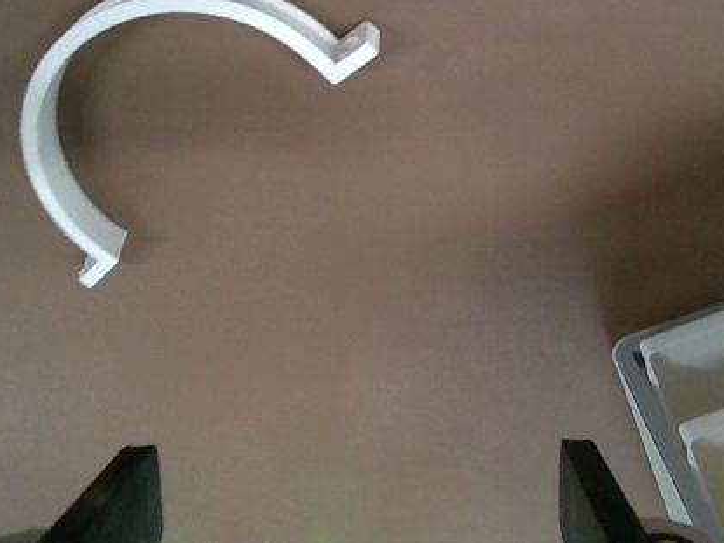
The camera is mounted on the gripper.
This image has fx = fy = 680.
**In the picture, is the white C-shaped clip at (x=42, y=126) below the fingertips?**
No.

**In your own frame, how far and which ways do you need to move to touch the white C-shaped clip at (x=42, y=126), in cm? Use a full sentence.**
The move that takes the tool tip to the white C-shaped clip at (x=42, y=126), in its own frame, is 15.3 cm to the left, 8.3 cm up and 14.4 cm forward.

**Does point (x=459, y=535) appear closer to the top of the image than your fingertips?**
No.

